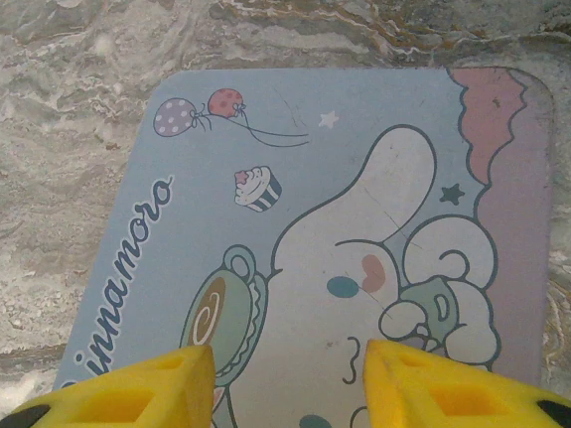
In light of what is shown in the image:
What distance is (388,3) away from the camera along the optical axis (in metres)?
0.215

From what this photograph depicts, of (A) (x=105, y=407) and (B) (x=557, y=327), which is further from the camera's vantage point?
(B) (x=557, y=327)

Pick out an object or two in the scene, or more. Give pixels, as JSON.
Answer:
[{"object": "tin", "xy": [309, 179]}]

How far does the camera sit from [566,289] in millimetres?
148

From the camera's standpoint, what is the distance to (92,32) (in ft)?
0.959

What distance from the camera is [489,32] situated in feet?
0.626

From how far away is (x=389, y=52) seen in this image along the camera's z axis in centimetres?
20.5

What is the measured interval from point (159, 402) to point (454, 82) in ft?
0.621

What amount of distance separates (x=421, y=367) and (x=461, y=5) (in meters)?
0.194

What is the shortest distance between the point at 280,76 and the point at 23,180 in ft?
0.628

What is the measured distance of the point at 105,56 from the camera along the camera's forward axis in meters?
0.279

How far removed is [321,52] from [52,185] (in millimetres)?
192

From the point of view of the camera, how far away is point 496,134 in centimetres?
17.7

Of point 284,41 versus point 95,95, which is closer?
point 284,41

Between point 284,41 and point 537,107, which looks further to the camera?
point 284,41

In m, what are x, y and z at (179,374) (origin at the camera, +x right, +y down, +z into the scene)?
(-0.020, 0.031, 0.074)

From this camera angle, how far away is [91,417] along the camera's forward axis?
0.066m

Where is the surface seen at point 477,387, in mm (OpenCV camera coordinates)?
(35, 32, 70)
